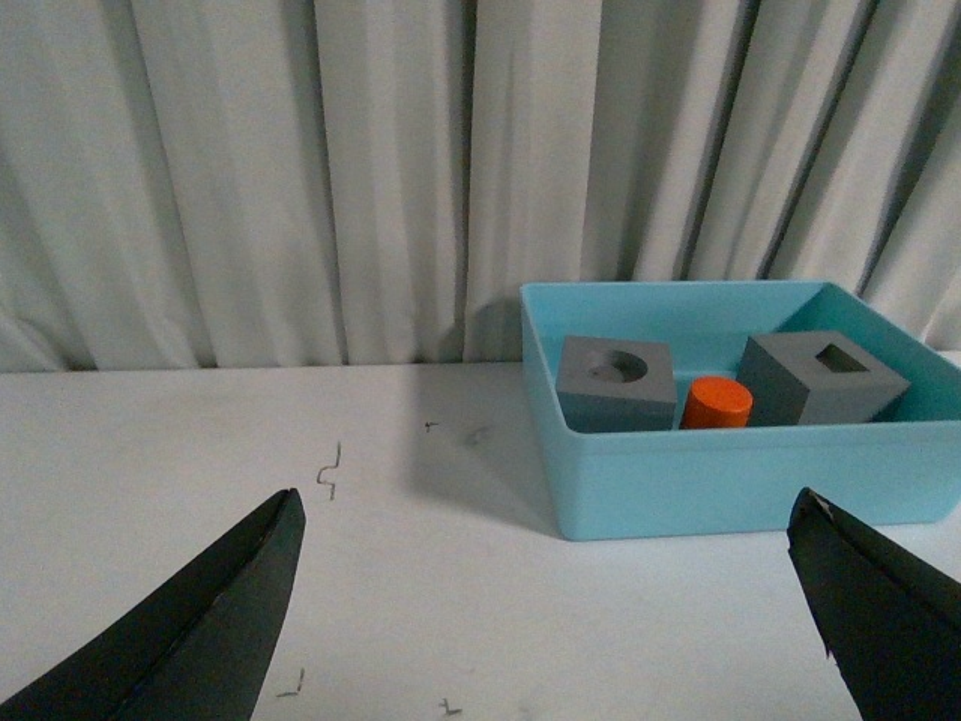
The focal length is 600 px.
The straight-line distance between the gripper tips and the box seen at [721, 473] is 32.6 centimeters.
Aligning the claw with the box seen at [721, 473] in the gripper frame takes 14.8 centimeters to the right and 18.4 centimeters down.
